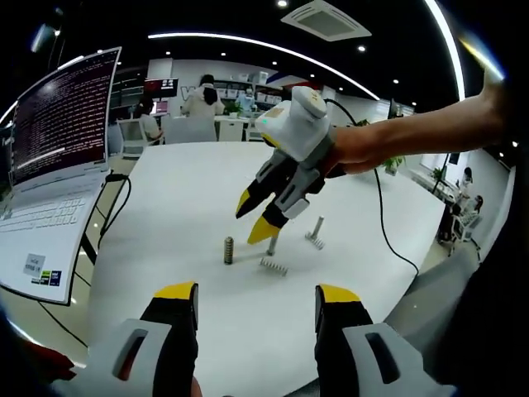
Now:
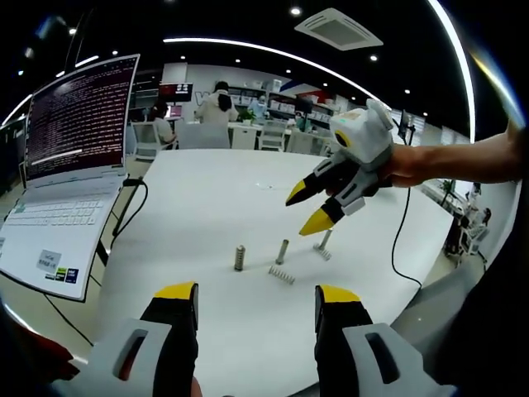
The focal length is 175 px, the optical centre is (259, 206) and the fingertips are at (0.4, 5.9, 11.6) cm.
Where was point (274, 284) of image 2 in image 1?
[266, 276]
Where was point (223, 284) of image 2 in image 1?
[216, 279]
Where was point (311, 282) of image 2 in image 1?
[305, 273]
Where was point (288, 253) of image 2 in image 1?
[279, 243]
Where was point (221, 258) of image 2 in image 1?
[209, 251]
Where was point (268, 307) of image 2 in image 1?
[261, 301]
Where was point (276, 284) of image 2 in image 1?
[268, 277]
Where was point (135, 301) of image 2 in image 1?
[126, 300]
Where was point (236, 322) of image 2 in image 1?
[230, 319]
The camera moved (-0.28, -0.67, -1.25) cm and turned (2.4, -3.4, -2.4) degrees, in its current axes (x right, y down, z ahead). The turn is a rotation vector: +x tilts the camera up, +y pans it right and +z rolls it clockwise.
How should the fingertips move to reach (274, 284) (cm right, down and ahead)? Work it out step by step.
Match in image 1: (266, 276)
Lens distortion: small
With the camera's turn undone = (266, 276) rotated by (-2.4, 3.4, 2.4) degrees = (273, 285)
Disparity in x = 273 − 274 = -1 px, too small to triangulate
Depth ≈ 29.4 cm
Right of the camera ≈ 2.7 cm
Down from the camera ≈ 14.1 cm
Offset = (right, down, depth) − fingertips = (2.7, 14.1, 29.4) − (0.4, 5.9, 11.6) = (2.3, 8.2, 17.8) cm
Between the fingers? no
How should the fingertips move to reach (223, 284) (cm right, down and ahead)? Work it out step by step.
Match in image 1: (216, 279)
Lens distortion: small
With the camera's turn undone = (216, 279) rotated by (-2.4, 3.4, 2.4) degrees = (223, 285)
Disparity in y = 285 − 284 = 1 px, too small to triangulate
Depth ≈ 27.6 cm
Right of the camera ≈ -6.3 cm
Down from the camera ≈ 13.5 cm
Offset = (right, down, depth) − fingertips = (-6.3, 13.5, 27.6) − (0.4, 5.9, 11.6) = (-6.7, 7.6, 16.0) cm
Between the fingers? no
